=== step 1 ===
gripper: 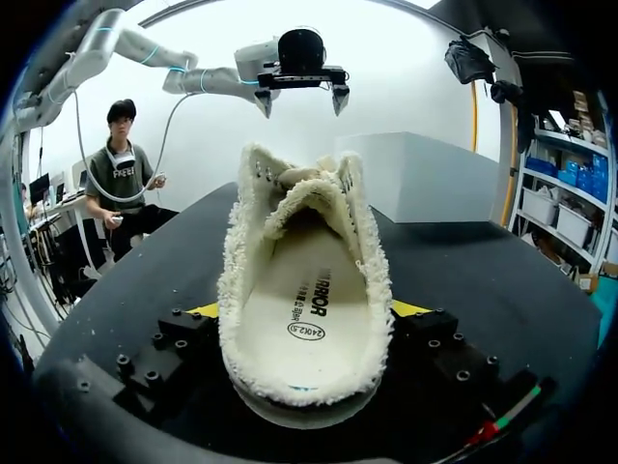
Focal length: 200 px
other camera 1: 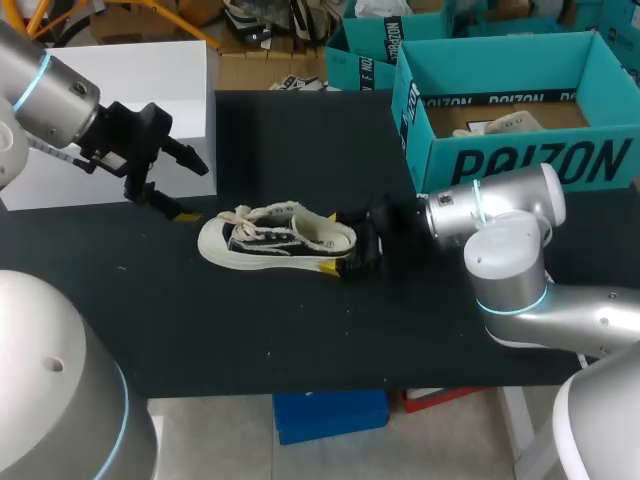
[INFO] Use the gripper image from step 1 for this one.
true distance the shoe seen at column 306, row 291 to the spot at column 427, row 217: 27.7 cm
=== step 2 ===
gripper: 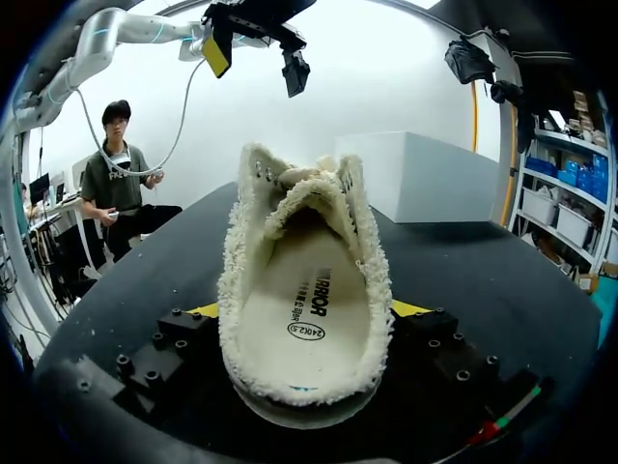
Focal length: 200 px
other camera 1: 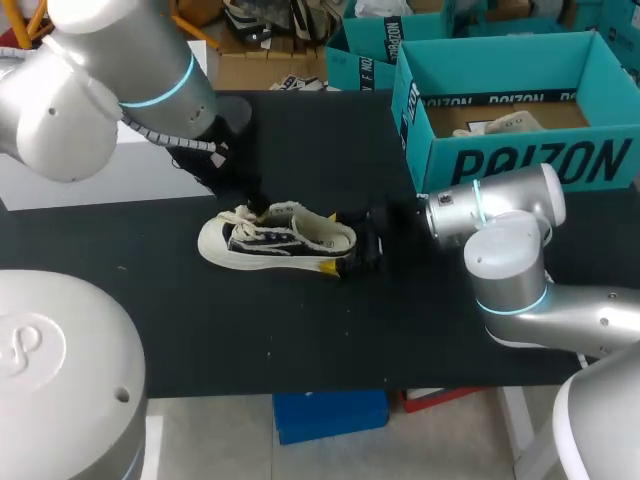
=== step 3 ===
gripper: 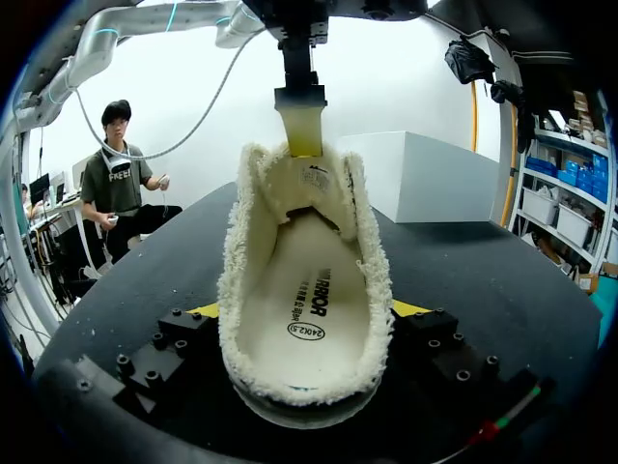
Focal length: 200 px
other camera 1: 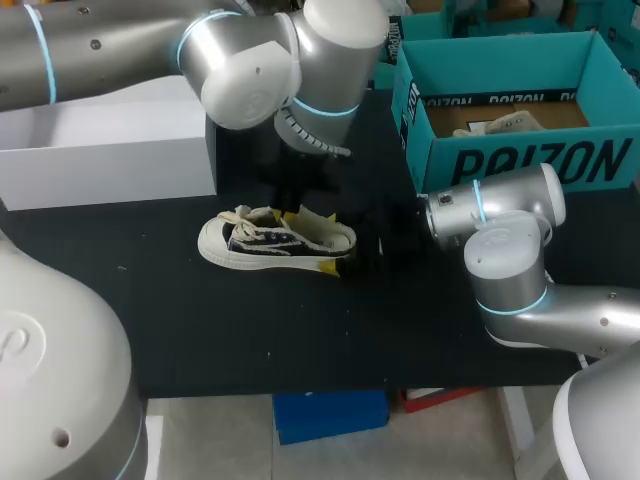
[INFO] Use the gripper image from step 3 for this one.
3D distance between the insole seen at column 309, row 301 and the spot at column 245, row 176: 7.2 cm
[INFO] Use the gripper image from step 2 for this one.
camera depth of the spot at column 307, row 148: 141.0 cm
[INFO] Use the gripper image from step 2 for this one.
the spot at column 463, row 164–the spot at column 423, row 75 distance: 157.3 cm
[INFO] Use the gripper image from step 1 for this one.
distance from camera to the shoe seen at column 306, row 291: 11.5 cm
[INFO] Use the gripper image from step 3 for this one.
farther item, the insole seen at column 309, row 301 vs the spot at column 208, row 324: the insole seen at column 309, row 301
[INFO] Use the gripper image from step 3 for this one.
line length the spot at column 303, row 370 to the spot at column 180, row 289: 12.9 cm
